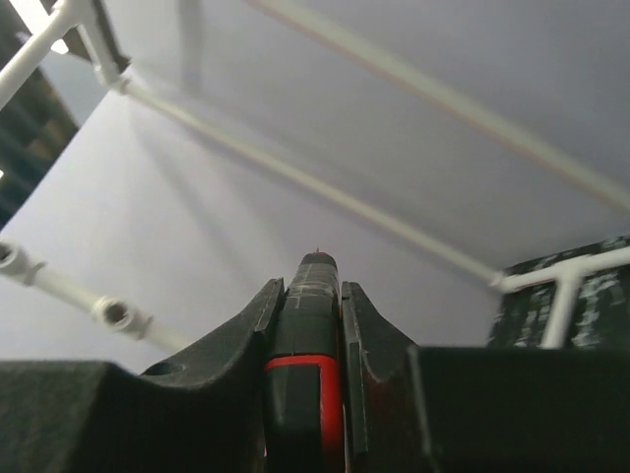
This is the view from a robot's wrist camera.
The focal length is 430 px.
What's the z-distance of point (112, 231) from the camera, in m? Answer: approximately 0.843 meters
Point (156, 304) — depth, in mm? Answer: approximately 825 millimeters
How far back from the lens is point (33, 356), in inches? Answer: approximately 30.6 inches
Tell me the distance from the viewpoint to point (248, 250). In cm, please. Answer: approximately 87.5 centimeters
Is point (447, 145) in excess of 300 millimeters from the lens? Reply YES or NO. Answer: YES
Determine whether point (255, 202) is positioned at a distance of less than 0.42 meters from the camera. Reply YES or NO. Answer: NO
